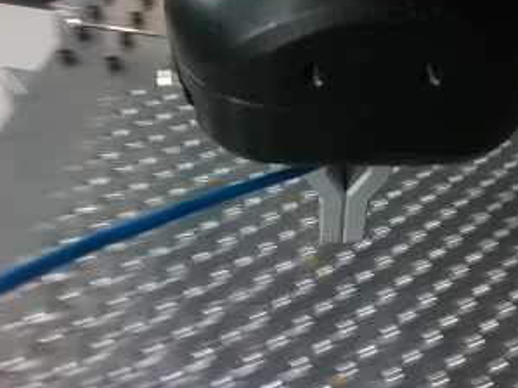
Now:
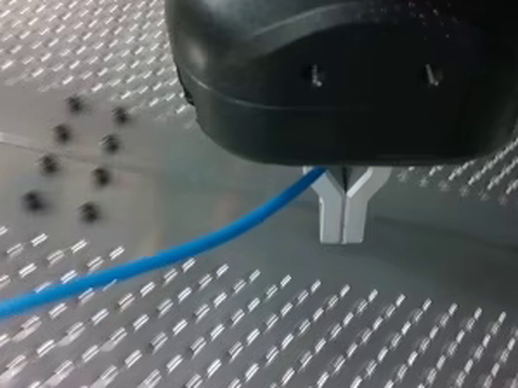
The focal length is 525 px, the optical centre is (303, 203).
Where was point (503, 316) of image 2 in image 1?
out of view
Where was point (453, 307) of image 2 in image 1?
out of view
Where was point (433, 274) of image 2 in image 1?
out of view
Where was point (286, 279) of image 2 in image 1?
out of view
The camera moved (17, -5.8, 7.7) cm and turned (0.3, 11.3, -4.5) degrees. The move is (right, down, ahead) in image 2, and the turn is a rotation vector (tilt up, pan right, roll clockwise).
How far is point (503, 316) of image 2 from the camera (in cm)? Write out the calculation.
Match in image 1: out of view, so can't triangulate
Estimated depth ≈ 37.0 cm
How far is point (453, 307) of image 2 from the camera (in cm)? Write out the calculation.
Match in image 1: out of view, so can't triangulate
Estimated depth ≈ 36.0 cm
